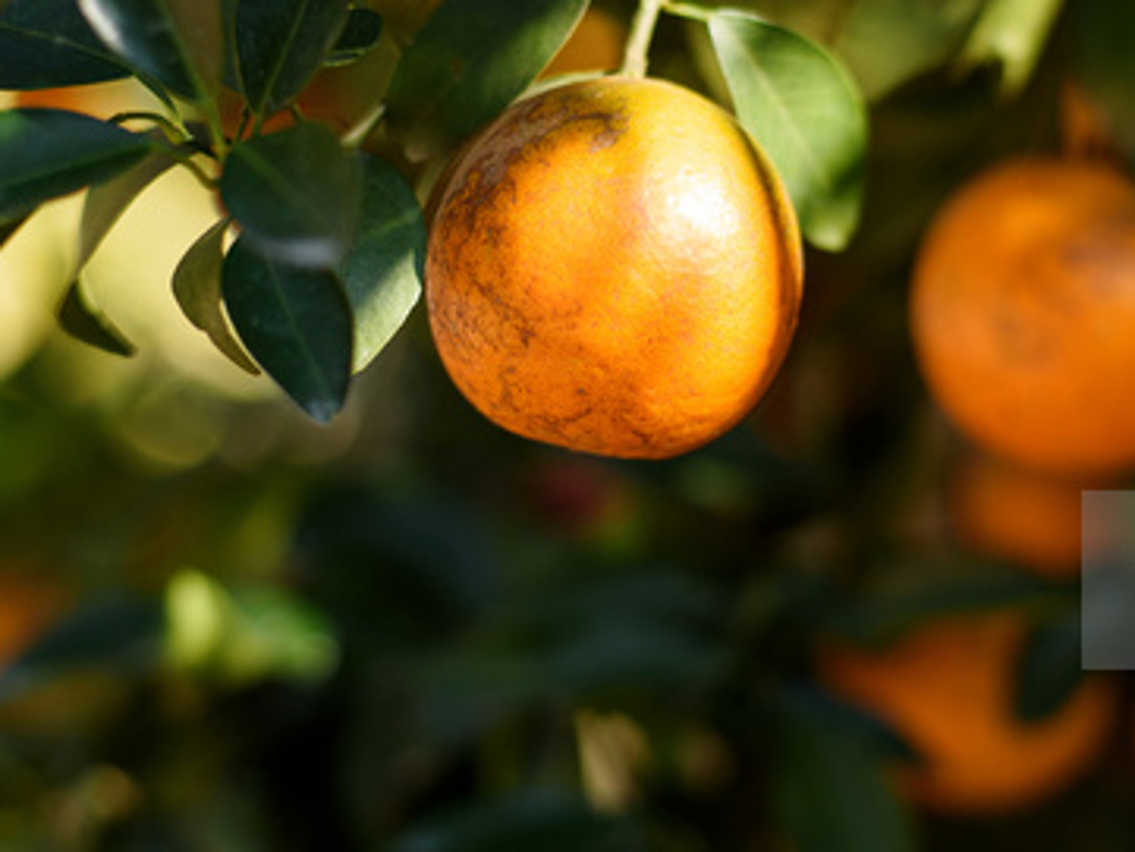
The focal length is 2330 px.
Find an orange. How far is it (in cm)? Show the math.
Location: (614, 268)
Endpoints: (576, 83), (649, 454)
Size in pixels = √((649 - 576)² + (454 - 83)²) = 378 px
Real size ≈ 6.8 cm
Distance = focal length · real size / size in pixels = 2330 · 6.8 / 378 = 41.9 cm
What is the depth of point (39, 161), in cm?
39.7
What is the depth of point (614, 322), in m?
0.412
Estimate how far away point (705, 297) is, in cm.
41.5
